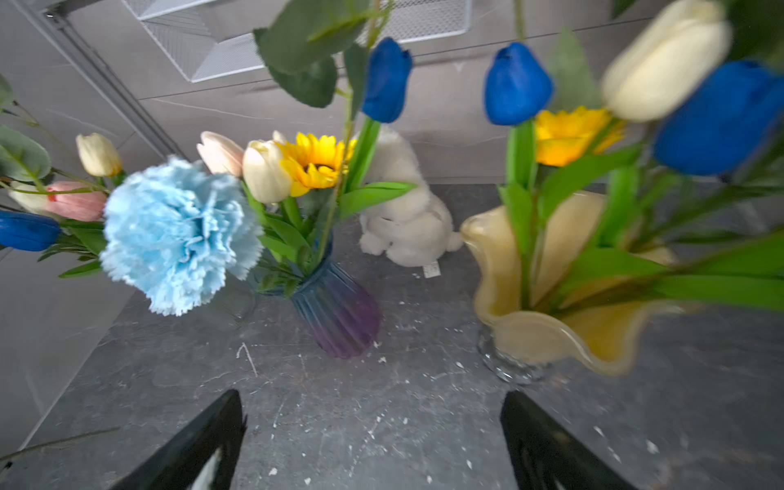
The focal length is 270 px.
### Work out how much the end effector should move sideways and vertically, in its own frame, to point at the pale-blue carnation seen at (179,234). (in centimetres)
left 8.8 cm, then up 3.8 cm

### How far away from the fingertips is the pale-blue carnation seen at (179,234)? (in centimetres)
10.7 cm

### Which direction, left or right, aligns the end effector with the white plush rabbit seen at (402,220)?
right

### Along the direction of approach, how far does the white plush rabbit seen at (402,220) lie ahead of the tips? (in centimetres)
26.6 cm

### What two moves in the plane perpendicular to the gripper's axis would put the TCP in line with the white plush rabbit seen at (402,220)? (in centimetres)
right 2.9 cm, then down 4.2 cm

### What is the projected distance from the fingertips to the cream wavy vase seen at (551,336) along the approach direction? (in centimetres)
8.2 cm

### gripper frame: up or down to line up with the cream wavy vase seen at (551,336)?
down

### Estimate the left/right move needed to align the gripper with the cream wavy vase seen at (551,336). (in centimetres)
right 12.0 cm

